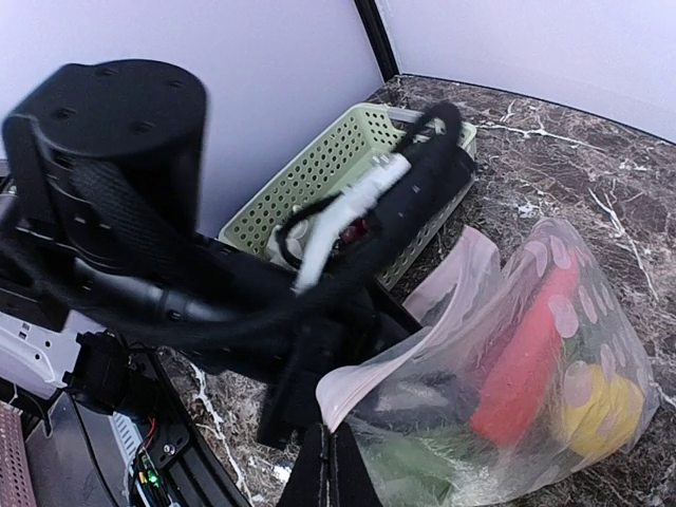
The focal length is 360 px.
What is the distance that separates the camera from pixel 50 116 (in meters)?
0.076

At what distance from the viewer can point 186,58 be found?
1.559 feet

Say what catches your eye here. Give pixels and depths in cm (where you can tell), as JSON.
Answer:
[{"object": "red chili pepper", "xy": [528, 359]}, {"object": "pale green mesh basket", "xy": [349, 158]}, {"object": "yellow lemon", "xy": [600, 408], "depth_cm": 20.2}, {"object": "zipper", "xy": [451, 314]}]

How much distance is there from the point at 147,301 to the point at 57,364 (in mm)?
278

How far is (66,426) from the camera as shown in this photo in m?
0.458

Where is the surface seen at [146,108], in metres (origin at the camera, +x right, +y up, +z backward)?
(-0.052, 0.041, -0.088)

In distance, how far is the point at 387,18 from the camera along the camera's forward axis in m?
0.636

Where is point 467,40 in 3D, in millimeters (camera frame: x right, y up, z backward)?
(252, 387, -545)

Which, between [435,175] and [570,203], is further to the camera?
[570,203]

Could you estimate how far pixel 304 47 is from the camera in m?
0.601

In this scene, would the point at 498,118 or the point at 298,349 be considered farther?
the point at 498,118

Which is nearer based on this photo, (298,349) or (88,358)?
(298,349)

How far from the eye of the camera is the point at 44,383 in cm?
49.6

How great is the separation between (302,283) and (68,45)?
0.500 meters

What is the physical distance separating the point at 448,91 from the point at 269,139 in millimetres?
345

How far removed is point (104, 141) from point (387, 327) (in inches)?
4.73

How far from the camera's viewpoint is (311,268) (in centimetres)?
14.2

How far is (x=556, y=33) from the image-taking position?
1.337 ft
